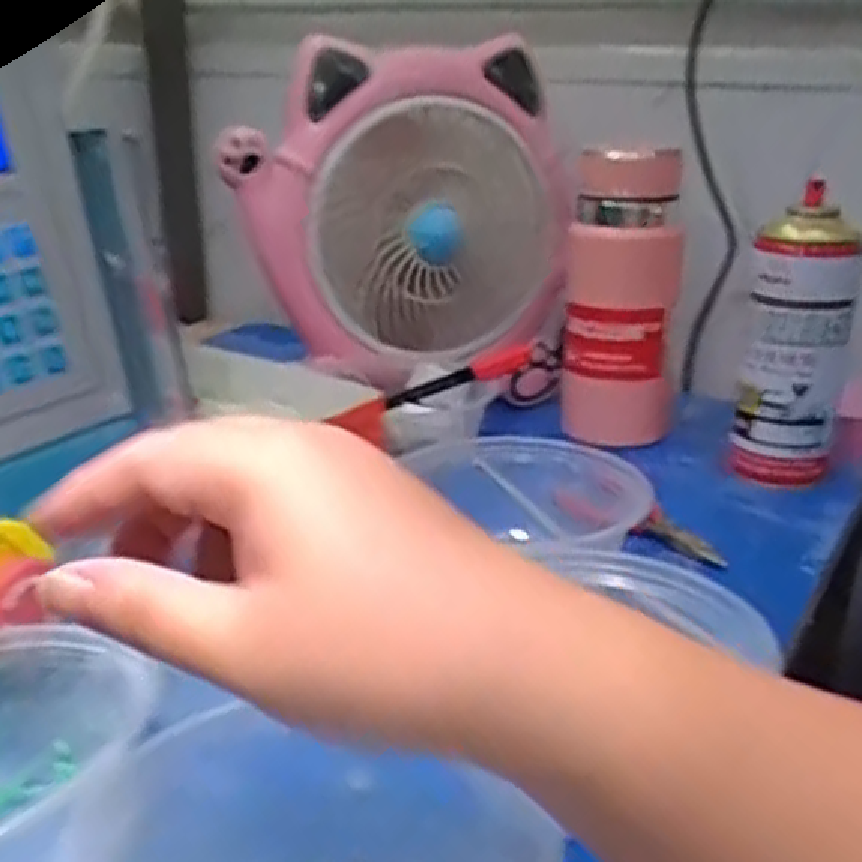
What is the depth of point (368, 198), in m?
0.682
